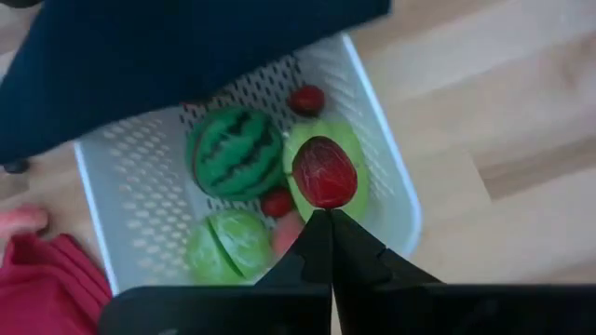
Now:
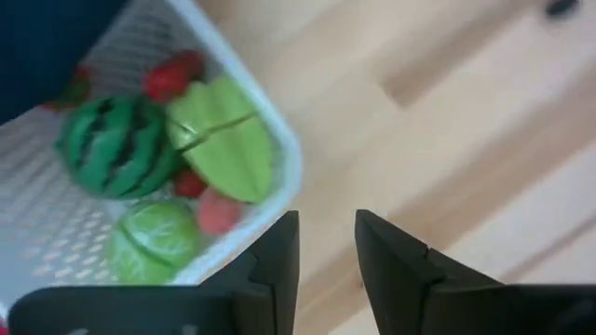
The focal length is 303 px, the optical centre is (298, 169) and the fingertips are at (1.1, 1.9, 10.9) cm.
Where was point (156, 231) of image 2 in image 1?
[241, 240]
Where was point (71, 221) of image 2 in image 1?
[163, 203]
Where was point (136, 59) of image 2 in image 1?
[269, 83]
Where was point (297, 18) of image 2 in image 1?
[412, 89]
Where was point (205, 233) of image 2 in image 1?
[277, 256]
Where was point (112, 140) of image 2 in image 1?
[241, 146]
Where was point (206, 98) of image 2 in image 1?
[325, 135]
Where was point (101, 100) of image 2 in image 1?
[242, 110]
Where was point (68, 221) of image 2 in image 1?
[161, 202]
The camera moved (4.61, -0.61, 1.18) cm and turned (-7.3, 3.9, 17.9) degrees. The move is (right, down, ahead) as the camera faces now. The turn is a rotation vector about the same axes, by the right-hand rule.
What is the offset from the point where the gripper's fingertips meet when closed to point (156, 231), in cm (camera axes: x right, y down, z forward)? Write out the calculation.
In image 1: (241, 240)
Lens distortion: small
Corrected for the turn = (241, 240) rotated by (7.3, -3.9, -17.9) degrees = (240, 218)
Parallax in x = 240 - 156 = 84 px
Pixels from centre = 240 - 298 = -58 px
Depth = (focal length × move right - pixels from centre × move ahead) / parallax = (303 × 4.61 - (-58) × 1.18) / 84 = (1396.83 - (-68.44)) / 84 = 1465.27 / 84 = 17.4 cm
Right of the camera = (x - centre x) × depth / focal length = (156 - 298) × 17.4 / 303 = -8.2 cm
Down from the camera = (y - centre y) × depth / focal length = (231 - 169) × 17.4 / 303 = 3.6 cm
Offset = (right, down, depth) - fingertips = (-8.2, 3.6, 17.4) - (1.1, 1.9, 10.9) = (-9.3, 1.7, 6.5) cm
Would the fingertips close on that exact spot? no
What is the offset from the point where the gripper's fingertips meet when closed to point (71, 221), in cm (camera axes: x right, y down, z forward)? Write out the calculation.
In image 1: (163, 203)
Lens distortion: small
Corrected for the turn = (163, 203) rotated by (7.3, -3.9, -17.9) degrees = (152, 209)
Parallax in x = 152 - 71 = 81 px
Pixels from centre = 152 - 298 = -146 px
Depth = (focal length × move right - pixels from centre × move ahead) / parallax = (303 × 4.61 - (-146) × 1.18) / 81 = (1396.83 - (-172.28)) / 81 = 1569.11 / 81 = 19.4 cm
Right of the camera ≈ -14.7 cm
Down from the camera ≈ 3.4 cm
Offset = (right, down, depth) - fingertips = (-14.7, 3.4, 19.4) - (1.1, 1.9, 10.9) = (-15.8, 1.5, 8.5) cm
Would the fingertips close on that exact spot? no
